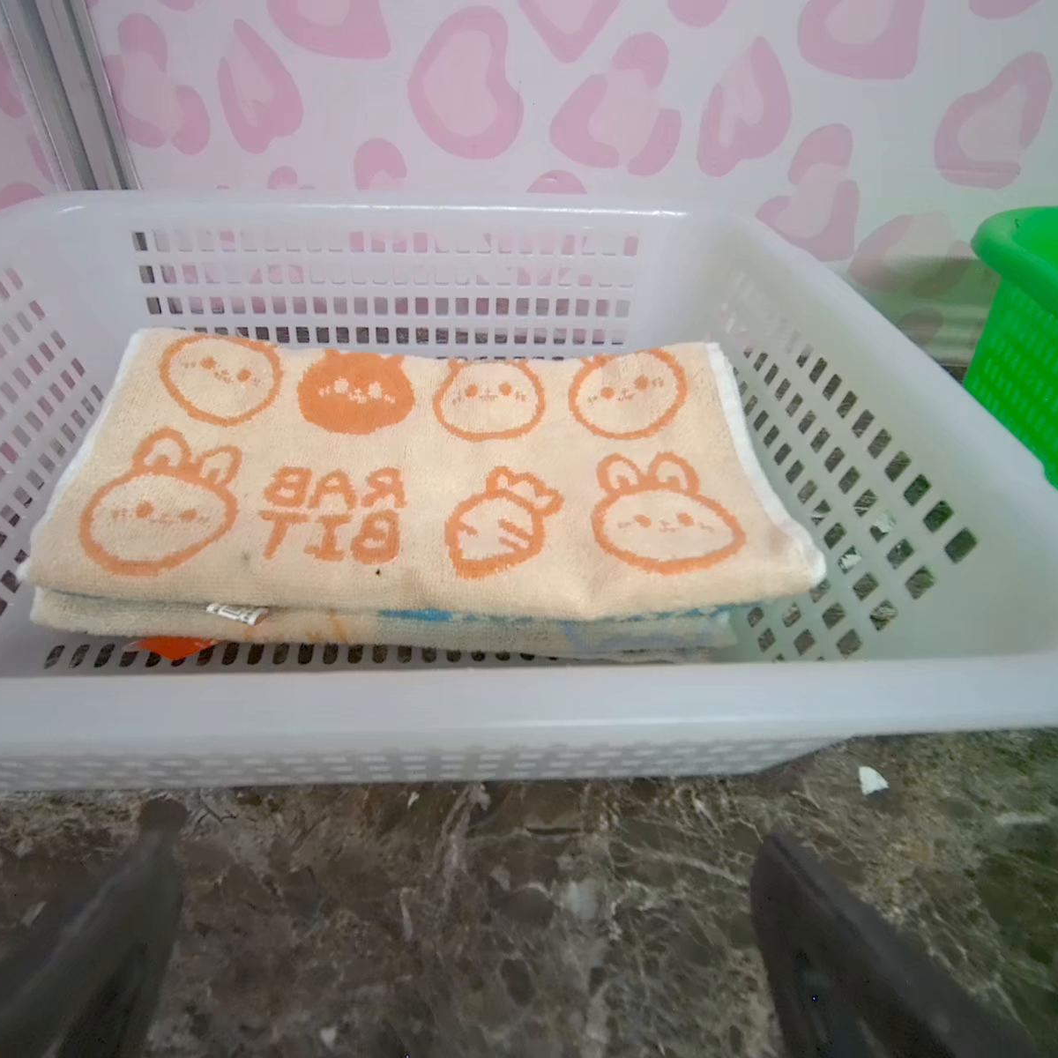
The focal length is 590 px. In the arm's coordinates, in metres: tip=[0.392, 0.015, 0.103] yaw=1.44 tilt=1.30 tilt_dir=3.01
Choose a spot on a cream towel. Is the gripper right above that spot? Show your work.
Cream towel: pixel (413, 477)
Going straight down, the gripper lands at: (445, 1016)
Gap right in the picture ≈ -0.014 m
Gap up in the picture ≈ 0.146 m
Picture right, in the arm's axes = (cos(yaw), sin(yaw)) = (cos(1.44), sin(1.44)) = (0.130, 0.991)
Picture up, in the arm's axes = (-sin(yaw), cos(yaw)) = (-0.991, 0.130)
Move = gap right × picture right + gap up × picture up = -0.014 × (0.130, 0.991) + 0.146 × (-0.991, 0.130) = (-0.147, 0.005) m
New position = tip + move = (0.392, 0.015) + (-0.147, 0.005) = (0.245, 0.020) m
Length of the move = √((-0.147)² + 0.005²) = 0.147 m
Lined up (within 0.02 m)? 0.147 ≥ 0.02, so no
